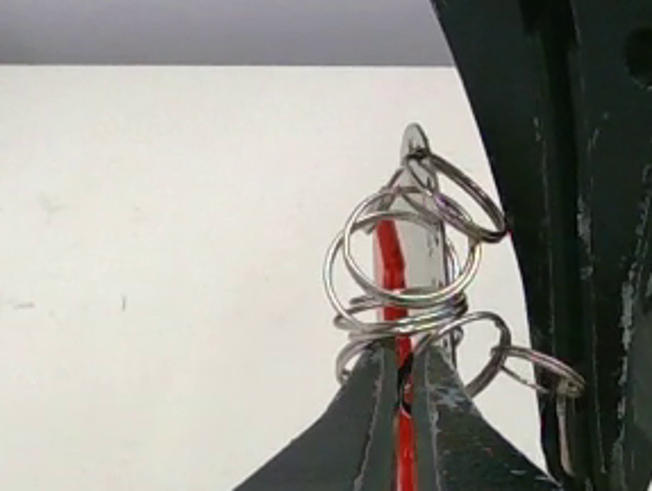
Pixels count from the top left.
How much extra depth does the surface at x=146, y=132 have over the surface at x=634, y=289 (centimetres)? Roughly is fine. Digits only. 56
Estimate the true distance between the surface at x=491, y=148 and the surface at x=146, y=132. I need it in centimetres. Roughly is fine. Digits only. 57
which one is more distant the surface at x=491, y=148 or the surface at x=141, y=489 surface at x=141, y=489
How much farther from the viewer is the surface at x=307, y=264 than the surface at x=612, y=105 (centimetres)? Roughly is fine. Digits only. 42
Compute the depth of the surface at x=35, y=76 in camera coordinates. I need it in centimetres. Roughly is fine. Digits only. 81
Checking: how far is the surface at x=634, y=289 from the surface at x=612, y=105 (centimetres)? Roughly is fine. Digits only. 3
